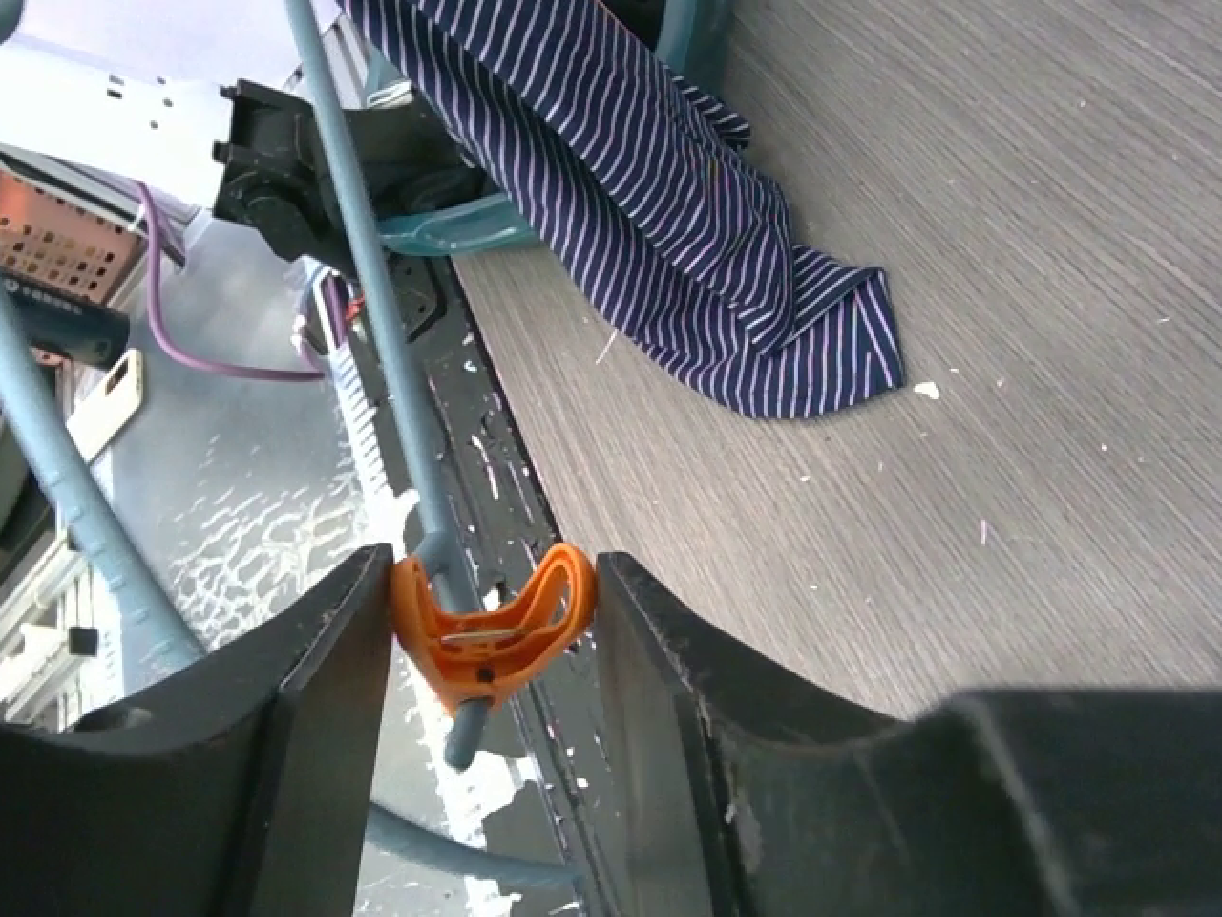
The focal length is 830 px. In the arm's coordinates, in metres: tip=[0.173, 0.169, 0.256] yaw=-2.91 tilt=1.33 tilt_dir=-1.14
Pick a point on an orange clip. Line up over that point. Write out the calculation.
Orange clip: pixel (480, 650)
Where the gripper would land: (882, 695)
Error right in the picture: about -0.004 m
Error up in the picture: about -0.014 m (measured parallel to the ground, though from here the point appears above the landing spot)
Picture right, in the arm's axes = (cos(yaw), sin(yaw)) = (cos(-2.91), sin(-2.91)) = (-0.973, -0.230)
Picture up, in the arm's axes = (-sin(yaw), cos(yaw)) = (0.230, -0.973)
Move = error right * picture right + error up * picture up = -0.004 * (-0.973, -0.230) + (-0.014) * (0.230, -0.973) = (0.001, 0.015) m
Target = tip + move = (0.173, 0.169) + (0.001, 0.015) = (0.174, 0.184) m
Distance to move = sqrt(0.001^2 + 0.015^2) = 0.015 m
Lined up already (within 0.02 m)? 0.015 < 0.02, so yes
